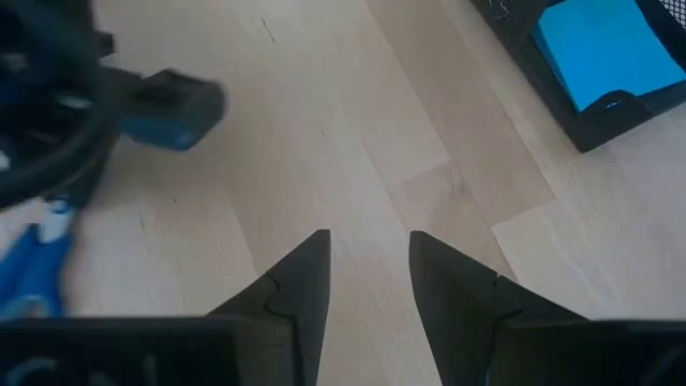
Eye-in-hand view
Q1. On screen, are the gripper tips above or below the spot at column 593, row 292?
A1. In the photo, the gripper tips are above the spot at column 593, row 292.

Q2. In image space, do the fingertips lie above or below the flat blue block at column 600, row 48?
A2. The fingertips appear below the flat blue block at column 600, row 48 in the frame.

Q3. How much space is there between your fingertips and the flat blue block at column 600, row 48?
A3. Distance is 223 millimetres.

